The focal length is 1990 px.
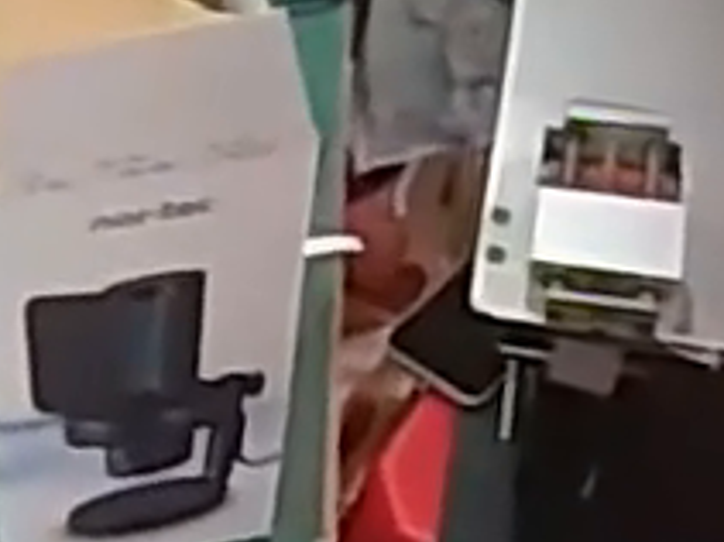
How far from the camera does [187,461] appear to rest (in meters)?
0.782

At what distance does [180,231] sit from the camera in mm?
678

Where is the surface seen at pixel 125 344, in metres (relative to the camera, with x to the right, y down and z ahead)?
(-0.085, 0.027, 0.713)

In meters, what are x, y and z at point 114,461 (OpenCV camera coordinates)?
(-0.095, 0.074, 0.767)

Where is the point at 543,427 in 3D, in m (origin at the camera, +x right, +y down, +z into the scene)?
(0.100, 0.086, 1.131)

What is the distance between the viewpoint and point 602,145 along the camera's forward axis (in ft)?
3.197

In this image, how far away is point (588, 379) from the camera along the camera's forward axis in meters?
1.032

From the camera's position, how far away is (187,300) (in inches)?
27.92

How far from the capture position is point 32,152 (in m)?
0.626

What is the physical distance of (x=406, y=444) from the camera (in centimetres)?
123.0

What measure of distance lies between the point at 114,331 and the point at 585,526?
1.585ft

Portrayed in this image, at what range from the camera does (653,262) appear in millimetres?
919

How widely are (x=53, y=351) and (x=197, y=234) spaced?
71 millimetres

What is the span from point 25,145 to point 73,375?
0.123 meters

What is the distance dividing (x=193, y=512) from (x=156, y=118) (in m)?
0.226

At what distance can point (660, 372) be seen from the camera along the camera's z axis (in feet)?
3.510
